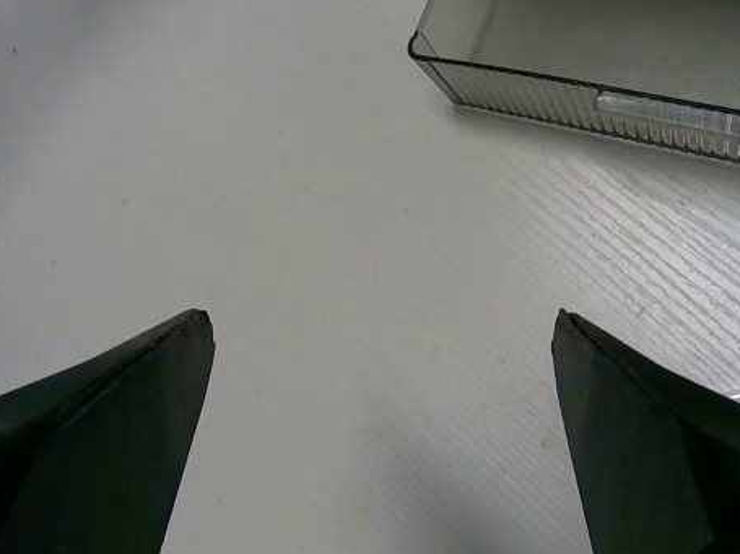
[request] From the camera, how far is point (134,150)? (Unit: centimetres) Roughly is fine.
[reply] 42 cm.
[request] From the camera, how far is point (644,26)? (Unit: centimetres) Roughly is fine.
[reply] 28 cm.
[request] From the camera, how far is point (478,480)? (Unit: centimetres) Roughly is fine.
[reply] 27 cm.
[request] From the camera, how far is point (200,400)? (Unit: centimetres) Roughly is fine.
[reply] 15 cm.
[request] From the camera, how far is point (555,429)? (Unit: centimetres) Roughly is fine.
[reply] 26 cm.
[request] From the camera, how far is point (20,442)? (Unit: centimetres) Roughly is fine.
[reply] 8 cm.
